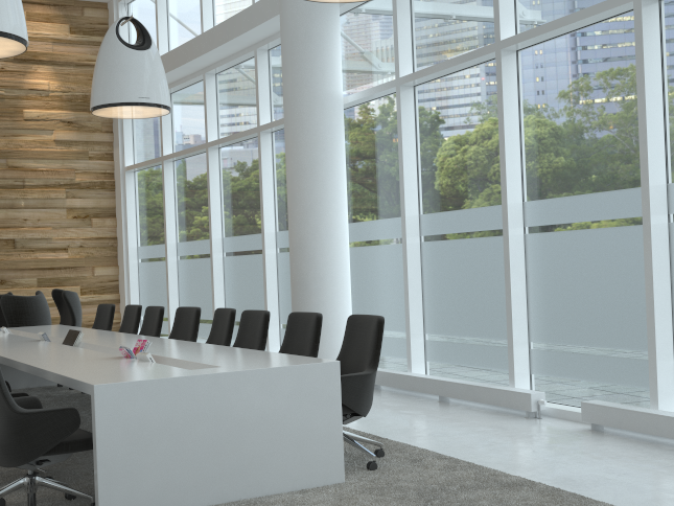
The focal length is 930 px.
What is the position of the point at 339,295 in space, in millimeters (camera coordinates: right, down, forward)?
(19, 452, 9888)

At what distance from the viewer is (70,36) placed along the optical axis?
15968 mm

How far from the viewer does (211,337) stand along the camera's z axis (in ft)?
27.6

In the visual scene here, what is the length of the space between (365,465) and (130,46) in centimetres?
577

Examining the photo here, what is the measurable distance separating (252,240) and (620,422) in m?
7.03

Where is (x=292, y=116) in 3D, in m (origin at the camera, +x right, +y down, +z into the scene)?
(-0.48, -1.46, 9.94)

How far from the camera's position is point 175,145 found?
14838 millimetres

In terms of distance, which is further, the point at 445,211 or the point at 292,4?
the point at 292,4

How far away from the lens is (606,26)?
725cm

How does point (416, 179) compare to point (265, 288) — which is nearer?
point (416, 179)

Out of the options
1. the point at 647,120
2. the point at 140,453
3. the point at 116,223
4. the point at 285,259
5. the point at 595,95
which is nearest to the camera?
the point at 140,453

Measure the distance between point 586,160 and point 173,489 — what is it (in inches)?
170

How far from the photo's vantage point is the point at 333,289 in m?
9.86

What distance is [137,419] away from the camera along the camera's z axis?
192 inches

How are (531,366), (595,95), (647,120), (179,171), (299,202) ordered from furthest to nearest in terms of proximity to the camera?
(179,171)
(299,202)
(531,366)
(595,95)
(647,120)

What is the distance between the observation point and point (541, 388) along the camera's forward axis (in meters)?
8.02

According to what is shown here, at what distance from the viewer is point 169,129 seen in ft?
48.9

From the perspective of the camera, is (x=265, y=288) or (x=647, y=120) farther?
(x=265, y=288)

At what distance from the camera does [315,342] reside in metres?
6.70

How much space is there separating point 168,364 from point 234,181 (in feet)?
24.0

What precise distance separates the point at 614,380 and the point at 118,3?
1194 centimetres

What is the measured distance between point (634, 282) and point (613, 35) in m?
1.89

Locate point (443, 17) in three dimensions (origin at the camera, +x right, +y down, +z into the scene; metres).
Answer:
(1.03, -2.29, 9.10)
